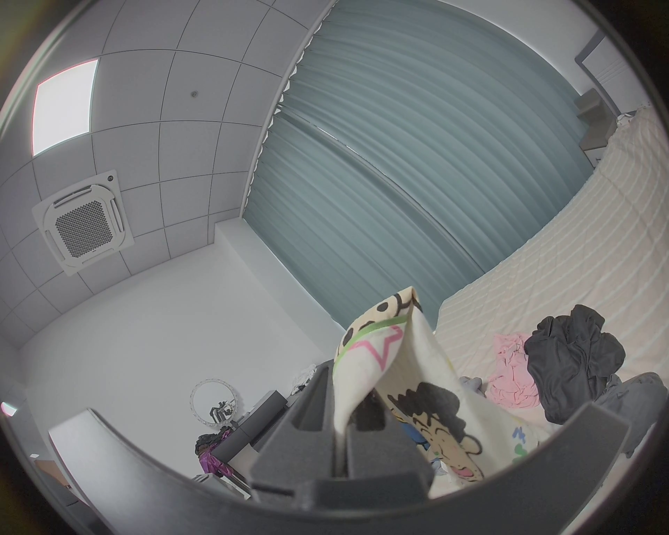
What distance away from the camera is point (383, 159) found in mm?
1290

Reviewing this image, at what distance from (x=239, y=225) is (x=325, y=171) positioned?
167.1 centimetres

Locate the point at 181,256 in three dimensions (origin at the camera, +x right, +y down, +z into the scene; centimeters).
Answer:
(-223.8, -16.5, 214.2)

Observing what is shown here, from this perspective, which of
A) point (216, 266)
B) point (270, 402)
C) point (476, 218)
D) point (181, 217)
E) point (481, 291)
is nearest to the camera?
point (481, 291)

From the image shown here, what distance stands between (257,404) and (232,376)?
44.1 cm

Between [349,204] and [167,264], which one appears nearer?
[349,204]

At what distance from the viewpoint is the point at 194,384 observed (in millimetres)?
1388

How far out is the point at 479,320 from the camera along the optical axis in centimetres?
71.2

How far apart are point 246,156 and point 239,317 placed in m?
2.02

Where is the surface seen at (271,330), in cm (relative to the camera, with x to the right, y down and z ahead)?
(-81.2, 81.7, 218.8)

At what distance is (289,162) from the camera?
1785 millimetres

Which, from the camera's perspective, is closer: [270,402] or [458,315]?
[458,315]

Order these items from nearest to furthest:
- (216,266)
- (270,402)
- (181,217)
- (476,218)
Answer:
(476,218)
(270,402)
(181,217)
(216,266)

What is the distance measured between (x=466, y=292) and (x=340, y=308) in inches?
56.70

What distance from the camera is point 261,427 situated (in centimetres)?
119.8

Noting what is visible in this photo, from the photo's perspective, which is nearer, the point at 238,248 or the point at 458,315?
the point at 458,315

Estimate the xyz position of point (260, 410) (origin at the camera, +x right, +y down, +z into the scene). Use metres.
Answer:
(-0.666, 1.291, 1.297)

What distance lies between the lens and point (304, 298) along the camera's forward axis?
7.552 feet

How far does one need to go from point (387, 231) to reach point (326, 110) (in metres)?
1.26

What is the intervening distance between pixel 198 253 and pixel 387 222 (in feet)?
8.67

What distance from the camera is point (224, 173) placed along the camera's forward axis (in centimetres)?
183.7

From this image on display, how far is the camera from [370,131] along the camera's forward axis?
1.24 metres

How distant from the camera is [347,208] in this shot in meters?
1.64
